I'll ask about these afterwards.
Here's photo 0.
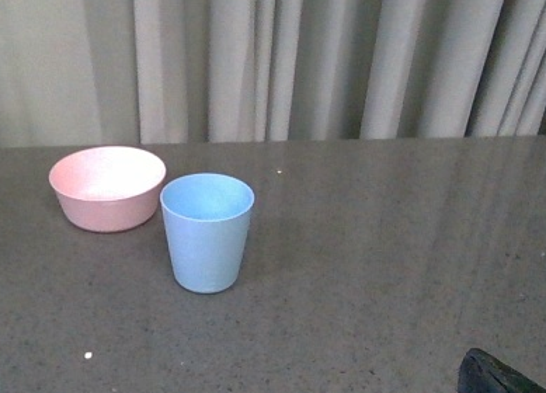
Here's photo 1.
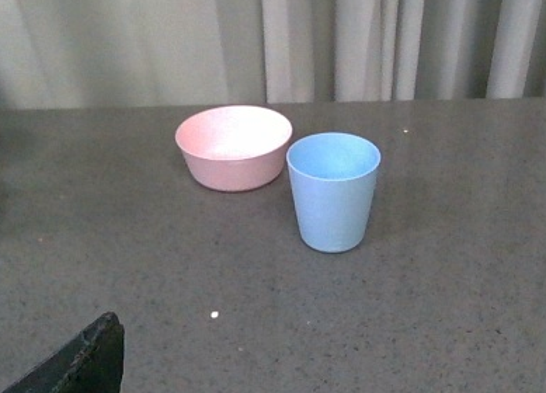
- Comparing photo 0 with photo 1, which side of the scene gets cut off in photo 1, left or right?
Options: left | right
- right
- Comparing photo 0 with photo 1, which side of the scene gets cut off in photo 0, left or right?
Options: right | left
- left
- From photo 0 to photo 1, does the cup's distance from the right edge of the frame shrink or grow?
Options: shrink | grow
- shrink
